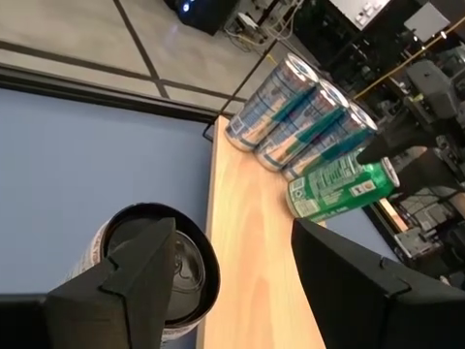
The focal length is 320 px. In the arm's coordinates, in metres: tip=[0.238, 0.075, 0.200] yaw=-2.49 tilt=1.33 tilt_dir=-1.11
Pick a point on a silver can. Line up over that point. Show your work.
Silver can: pixel (195, 267)
Where the gripper would land: (180, 277)
Offset right in the image ≈ 0.006 m
Offset up in the image ≈ 0.008 m
Image right, in the arm's axes = (cos(yaw), sin(yaw)) = (cos(-2.49), sin(-2.49)) = (-0.795, -0.606)
Image up, in the arm's axes = (-sin(yaw), cos(yaw)) = (0.606, -0.795)
Move = offset right * image right + offset up * image up = 0.006 * (-0.795, -0.606) + 0.008 * (0.606, -0.795) = (0.000, -0.010) m
New position = tip + move = (0.238, 0.075) + (0.000, -0.010) = (0.238, 0.065) m
Length of the move = sqrt(0.000^2 + (-0.010)^2) = 0.010 m
Lined up to begin with (within 0.02 m)? 0.010 < 0.02, so yes
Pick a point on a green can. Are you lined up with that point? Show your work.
Green can: pixel (343, 184)
Where the gripper would land: (180, 277)
Offset right in the image ≈ 0.206 m
Offset up in the image ≈ 0.209 m
Image right, in the arm's axes = (cos(yaw), sin(yaw)) = (cos(-2.49), sin(-2.49)) = (-0.795, -0.606)
Image up, in the arm's axes = (-sin(yaw), cos(yaw)) = (0.606, -0.795)
Move = offset right * image right + offset up * image up = 0.206 * (-0.795, -0.606) + 0.209 * (0.606, -0.795) = (-0.037, -0.291) m
New position = tip + move = (0.238, 0.075) + (-0.037, -0.291) = (0.201, -0.216) m
Length of the move = sqrt((-0.037)^2 + (-0.291)^2) = 0.293 m
Lined up (within 0.02 m)? 0.293 >= 0.02, so no
